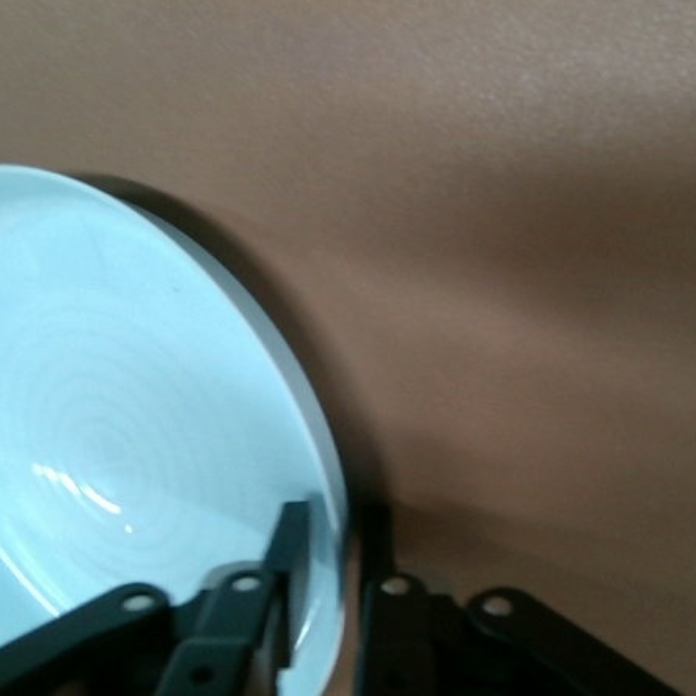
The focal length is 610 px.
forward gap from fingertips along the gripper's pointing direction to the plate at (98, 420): 2 centimeters.
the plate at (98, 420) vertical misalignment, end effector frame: Up 3 centimeters.
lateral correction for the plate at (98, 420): Left 7 centimeters.
